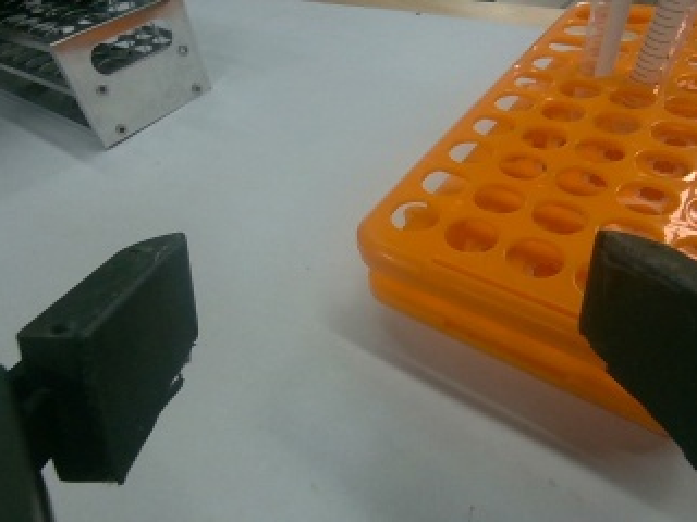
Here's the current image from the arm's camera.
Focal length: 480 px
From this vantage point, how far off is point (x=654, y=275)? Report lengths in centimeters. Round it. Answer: Estimated at 8 centimeters.
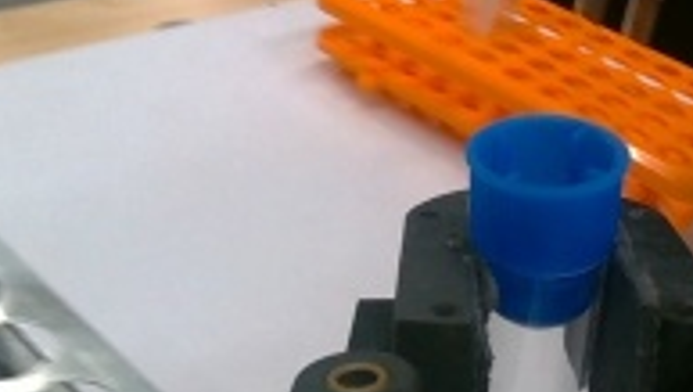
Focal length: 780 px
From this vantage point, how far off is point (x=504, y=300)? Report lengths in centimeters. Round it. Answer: Estimated at 9 centimeters.
